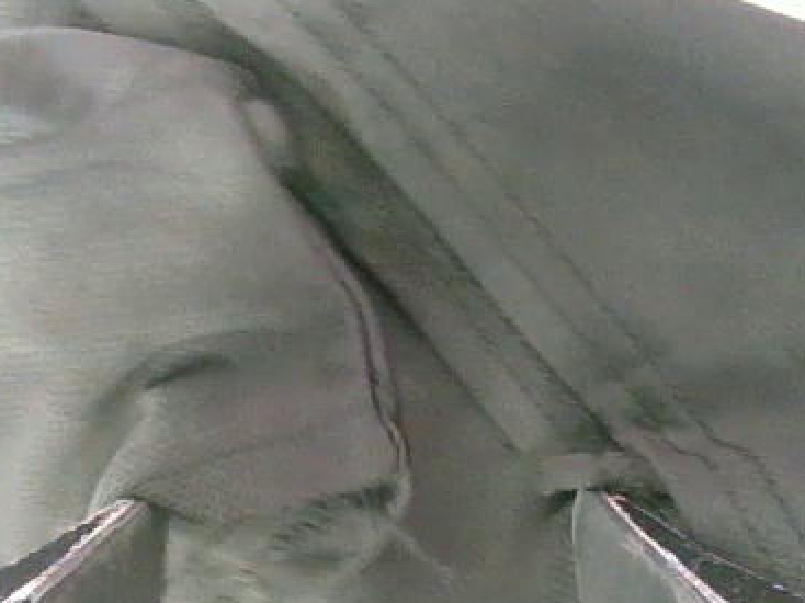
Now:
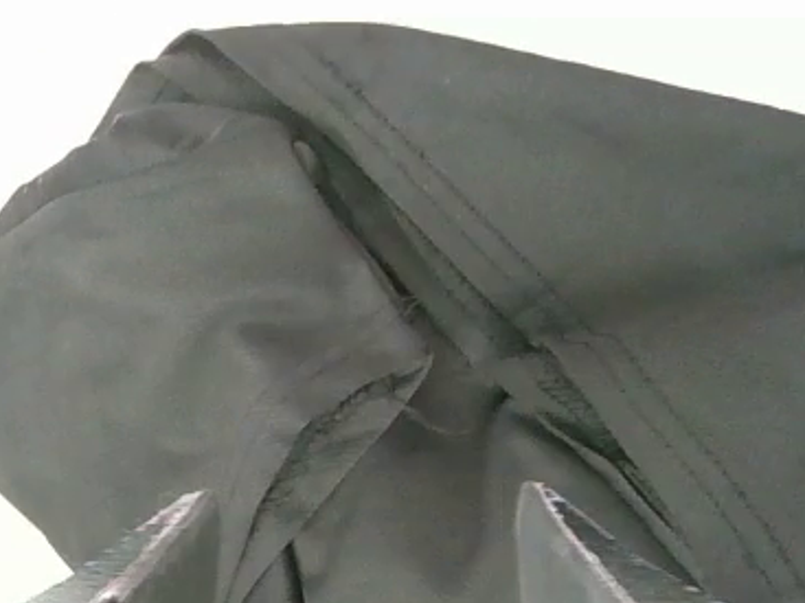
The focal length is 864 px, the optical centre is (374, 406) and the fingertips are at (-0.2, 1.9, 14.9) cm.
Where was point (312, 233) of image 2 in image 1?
[266, 257]
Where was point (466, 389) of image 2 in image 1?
[507, 489]
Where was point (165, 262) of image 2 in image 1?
[39, 287]
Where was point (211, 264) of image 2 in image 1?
[110, 295]
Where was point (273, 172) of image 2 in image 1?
[207, 155]
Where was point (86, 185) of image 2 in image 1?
out of view
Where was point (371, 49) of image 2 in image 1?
out of view
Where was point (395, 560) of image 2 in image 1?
out of view
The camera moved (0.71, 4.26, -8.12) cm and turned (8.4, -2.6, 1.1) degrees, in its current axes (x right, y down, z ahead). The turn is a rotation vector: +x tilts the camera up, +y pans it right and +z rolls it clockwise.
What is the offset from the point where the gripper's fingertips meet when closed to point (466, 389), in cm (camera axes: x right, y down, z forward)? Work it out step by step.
Match in image 1: (507, 489)
Lens distortion: small
Corrected for the turn = (507, 489) rotated by (-8.4, 2.6, -1.1) degrees = (554, 618)
Shift in y = 618 - 389 = 229 px
Pixels from centre = 618 - 406 = 212 px
Depth = (focal length × move down - pixels from centre × move ahead) / shift = (864 × 4.26 - 212 × (-8.12)) / 229 = (3680.64 - (-1721.44)) / 229 = 5402.08 / 229 = 23.6 cm
Right of the camera = (x - centre x) × depth / focal length = (466 - 374) × 23.6 / 864 = 2.5 cm
Down from the camera = (y - centre y) × depth / focal length = (389 - 406) × 23.6 / 864 = -0.5 cm
Offset = (right, down, depth) - fingertips = (2.5, -0.5, 23.6) - (-0.2, 1.9, 14.9) = (2.7, -2.4, 8.7) cm
If I closed now, would that point be between the fingertips? no
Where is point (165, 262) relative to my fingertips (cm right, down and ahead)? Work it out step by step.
Match in image 1: (39, 287)
Lens distortion: small
Corrected for the turn = (39, 287) rotated by (-8.4, 2.6, -1.1) degrees = (85, 421)
Shift in y = 421 - 262 = 159 px
Pixels from centre = 421 - 406 = 15 px
Depth = (focal length × move down - pixels from centre × move ahead) / shift = (864 × 4.26 - 15 × (-8.12)) / 159 = (3680.64 - (-121.8)) / 159 = 3802.44 / 159 = 23.9 cm
Right of the camera = (x - centre x) × depth / focal length = (165 - 374) × 23.9 / 864 = -5.8 cm
Down from the camera = (y - centre y) × depth / focal length = (262 - 406) × 23.9 / 864 = -4.0 cm
Offset = (right, down, depth) - fingertips = (-5.8, -4.0, 23.9) - (-0.2, 1.9, 14.9) = (-5.6, -5.9, 9.0) cm
If I closed now, would that point be between the fingertips? no
